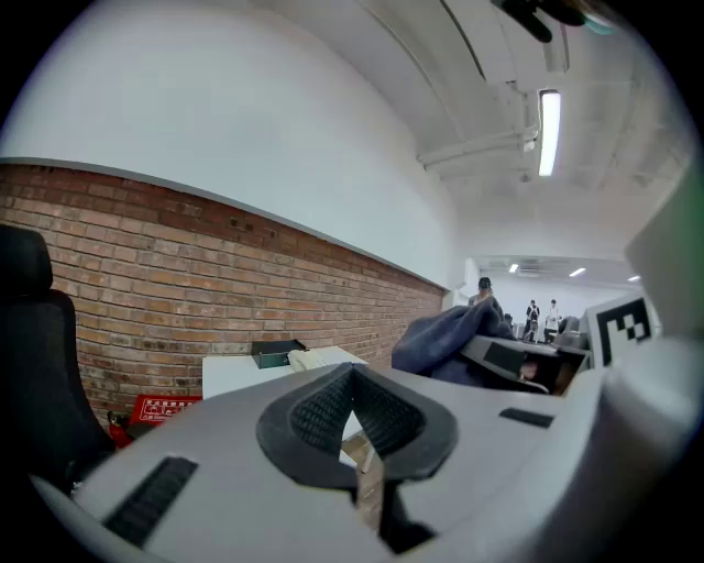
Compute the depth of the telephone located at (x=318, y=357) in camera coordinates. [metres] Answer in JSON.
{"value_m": 0.75}

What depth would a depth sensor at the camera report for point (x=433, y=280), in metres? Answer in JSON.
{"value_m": 2.05}

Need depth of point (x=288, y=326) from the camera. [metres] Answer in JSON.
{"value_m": 0.87}

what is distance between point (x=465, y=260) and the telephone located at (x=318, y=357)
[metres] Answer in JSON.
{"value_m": 3.20}

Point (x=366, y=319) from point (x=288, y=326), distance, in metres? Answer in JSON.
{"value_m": 0.66}

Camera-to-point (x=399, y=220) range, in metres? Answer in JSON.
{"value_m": 1.37}

